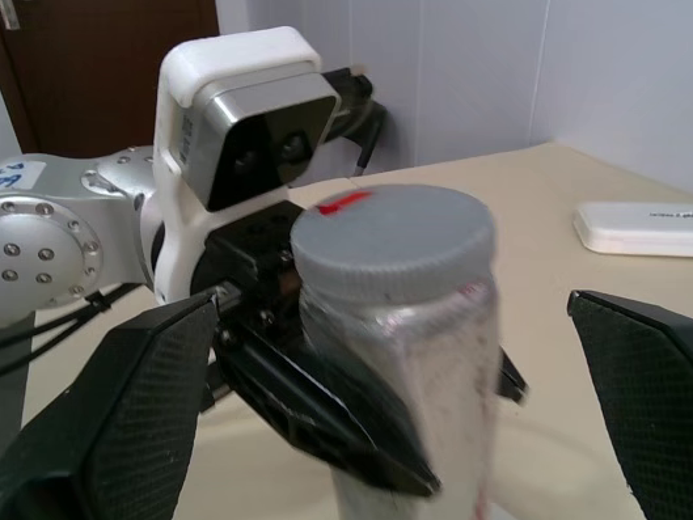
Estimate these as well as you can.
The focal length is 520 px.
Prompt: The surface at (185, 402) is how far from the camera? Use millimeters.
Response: approx. 83mm

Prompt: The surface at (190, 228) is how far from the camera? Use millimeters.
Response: approx. 172mm

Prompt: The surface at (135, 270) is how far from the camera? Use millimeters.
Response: approx. 242mm

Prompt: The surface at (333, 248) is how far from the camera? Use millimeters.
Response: approx. 117mm

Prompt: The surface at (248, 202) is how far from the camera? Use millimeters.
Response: approx. 171mm

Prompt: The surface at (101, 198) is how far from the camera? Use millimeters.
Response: approx. 219mm

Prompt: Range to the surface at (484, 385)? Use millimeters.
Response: approx. 130mm

